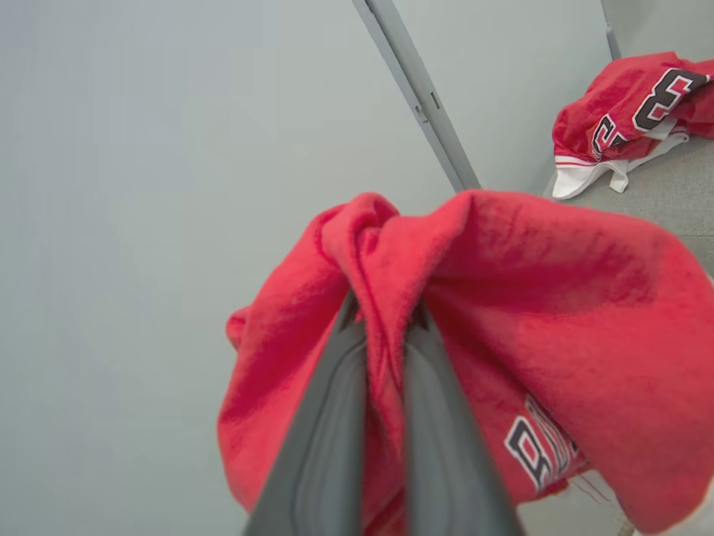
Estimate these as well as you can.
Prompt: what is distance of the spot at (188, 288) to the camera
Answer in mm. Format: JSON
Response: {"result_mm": 466}

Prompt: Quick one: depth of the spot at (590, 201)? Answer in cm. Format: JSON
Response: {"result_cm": 45.0}

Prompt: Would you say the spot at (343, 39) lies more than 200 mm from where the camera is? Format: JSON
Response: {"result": true}

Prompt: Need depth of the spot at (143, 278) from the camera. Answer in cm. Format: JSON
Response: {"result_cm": 43.4}

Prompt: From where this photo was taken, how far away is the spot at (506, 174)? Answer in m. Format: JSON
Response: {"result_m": 0.858}

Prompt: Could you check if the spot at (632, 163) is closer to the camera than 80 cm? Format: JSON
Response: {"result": true}

